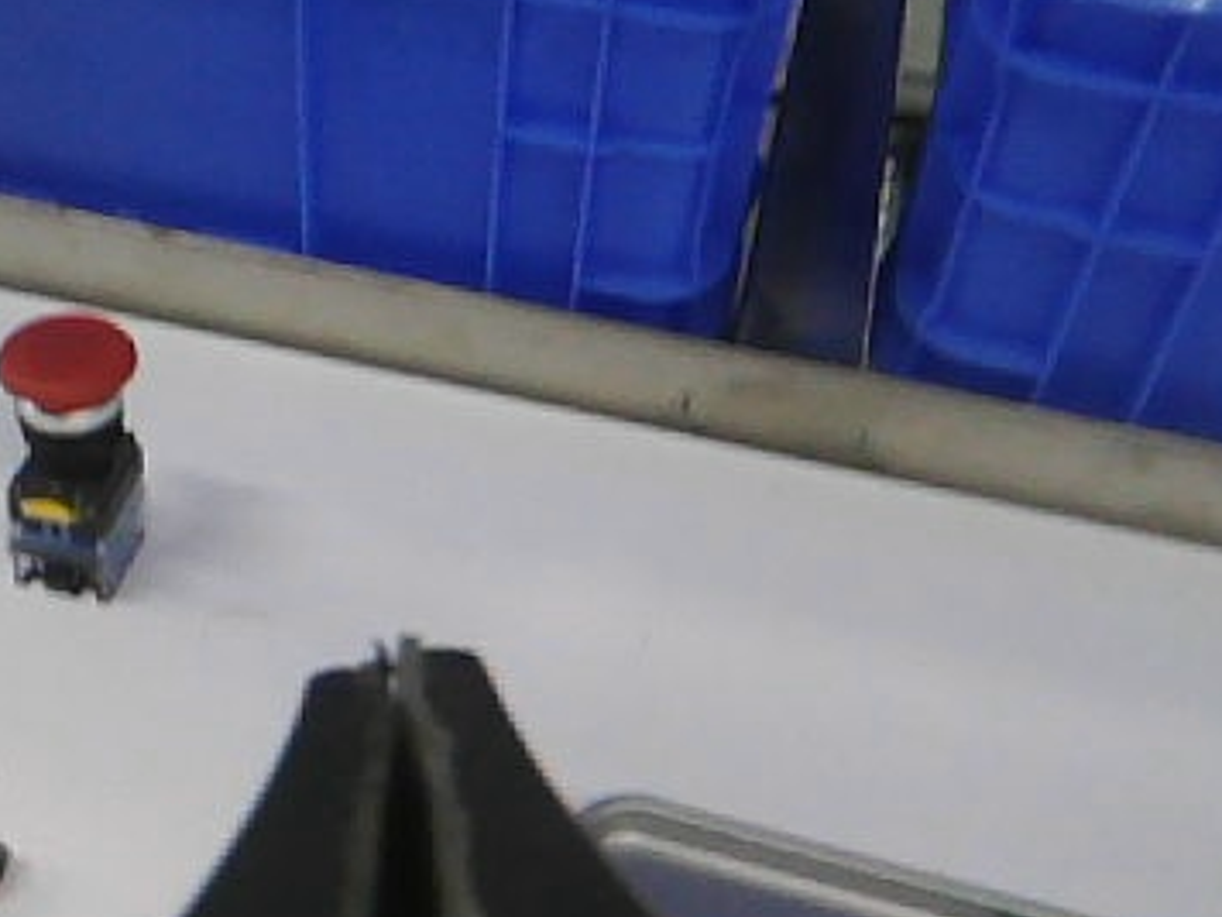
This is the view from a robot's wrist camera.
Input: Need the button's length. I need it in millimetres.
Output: 84
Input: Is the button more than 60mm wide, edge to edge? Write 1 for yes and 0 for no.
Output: 0
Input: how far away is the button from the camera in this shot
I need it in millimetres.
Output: 464
